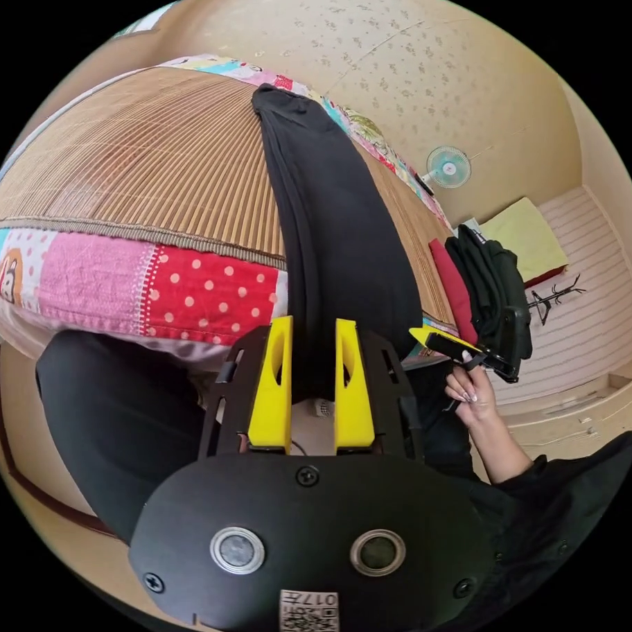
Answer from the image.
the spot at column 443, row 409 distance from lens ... 18.7in.
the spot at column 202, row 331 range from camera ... 7.2in.
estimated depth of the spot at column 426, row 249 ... 26.6in.
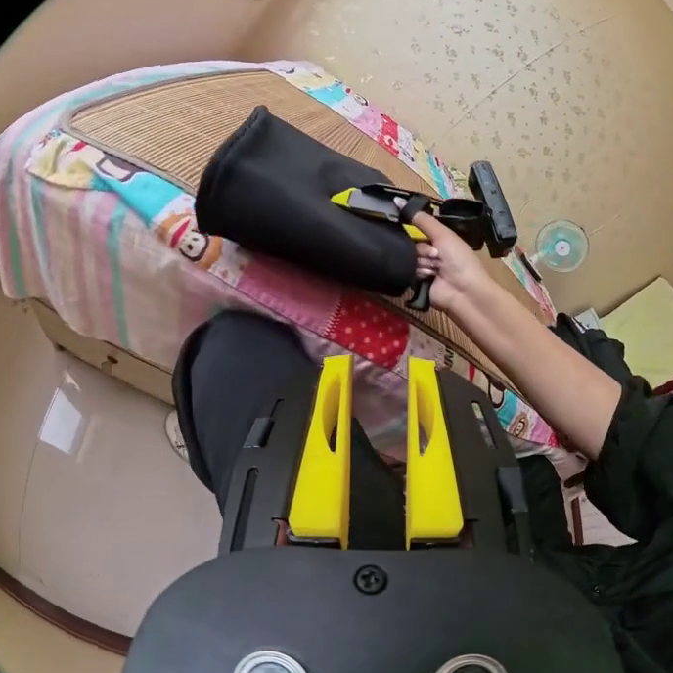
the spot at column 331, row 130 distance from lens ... 32.9in.
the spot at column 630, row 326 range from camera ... 72.5in.
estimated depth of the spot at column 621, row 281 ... 75.2in.
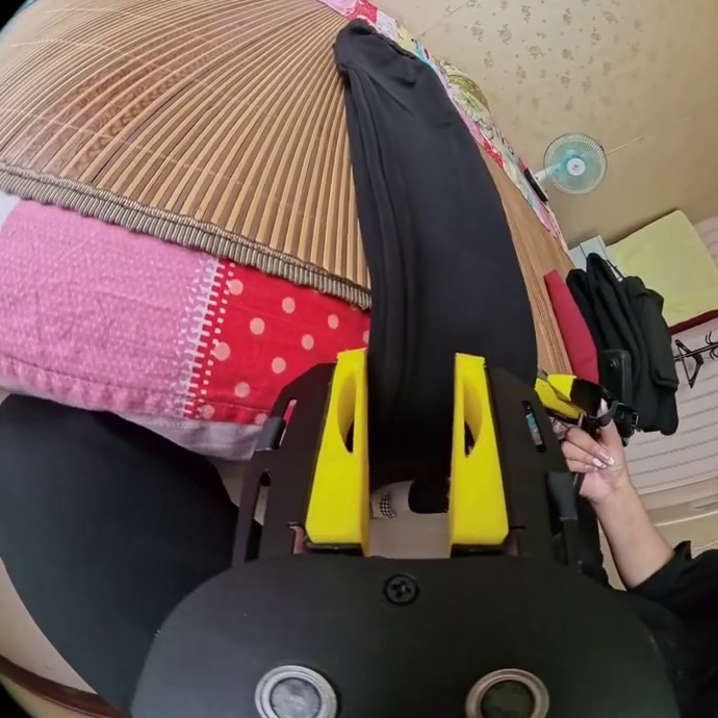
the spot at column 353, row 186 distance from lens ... 10.0in.
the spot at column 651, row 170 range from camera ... 52.7in.
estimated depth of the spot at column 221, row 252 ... 6.2in.
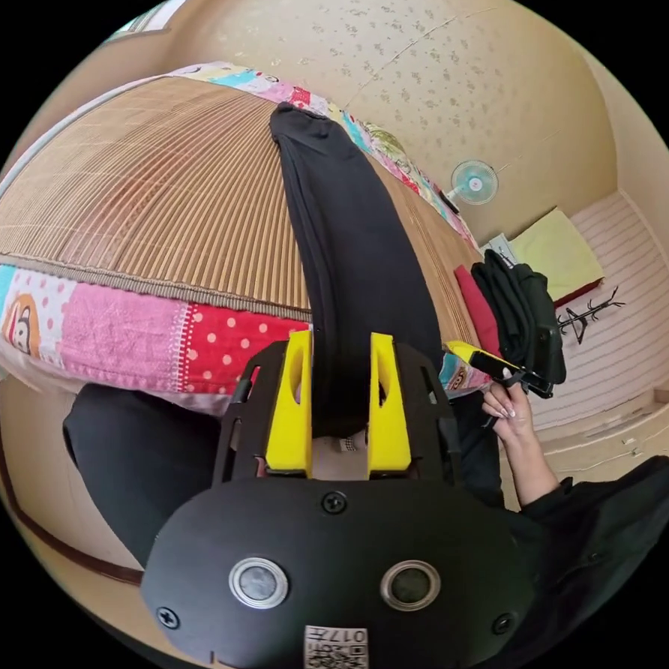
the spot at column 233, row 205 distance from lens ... 10.2in.
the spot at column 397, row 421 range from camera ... 2.9in.
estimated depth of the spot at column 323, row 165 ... 15.7in.
